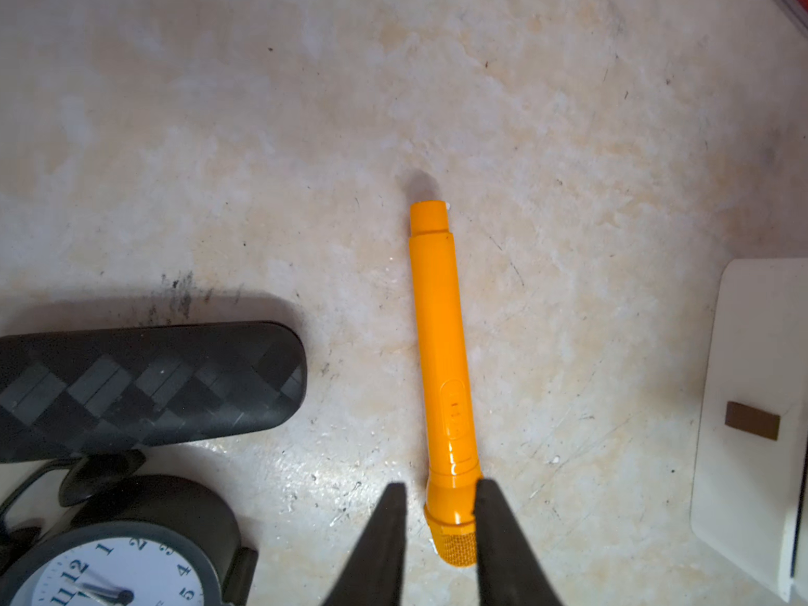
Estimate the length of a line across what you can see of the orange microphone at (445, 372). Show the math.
Actual span ≈ 22.9 cm
Edges: (436, 201), (457, 567)
Span in the image = √((457 - 436)² + (567 - 201)²) = 367 px
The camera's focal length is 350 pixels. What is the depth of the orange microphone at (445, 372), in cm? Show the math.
Distance = focal length × actual span / span in the image = 350 × 22.9 / 367 = 21.8 cm
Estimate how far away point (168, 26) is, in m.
0.200
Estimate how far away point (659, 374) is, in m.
0.330
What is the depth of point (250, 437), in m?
0.231
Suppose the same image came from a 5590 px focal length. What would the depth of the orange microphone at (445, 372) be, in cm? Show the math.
Distance = focal length × actual span / span in the image = 5590 × 22.9 / 367 = 348.8 cm
